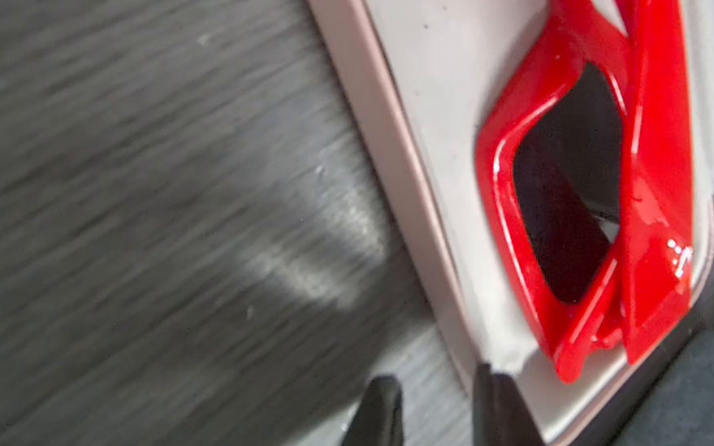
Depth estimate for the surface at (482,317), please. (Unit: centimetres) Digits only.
10.8
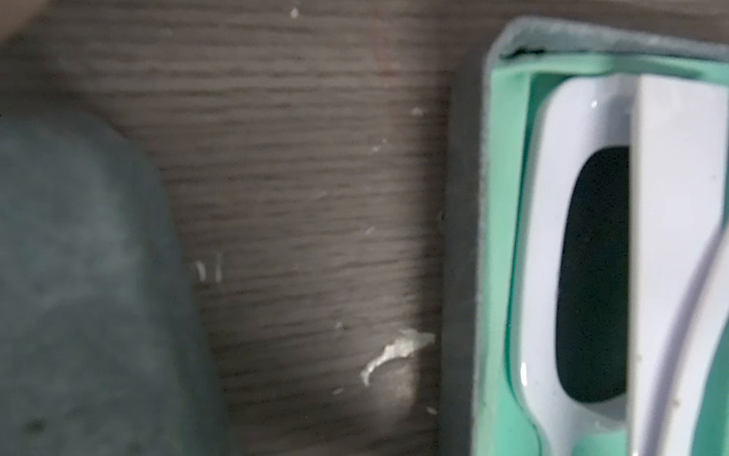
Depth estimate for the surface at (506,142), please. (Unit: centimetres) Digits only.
9.0
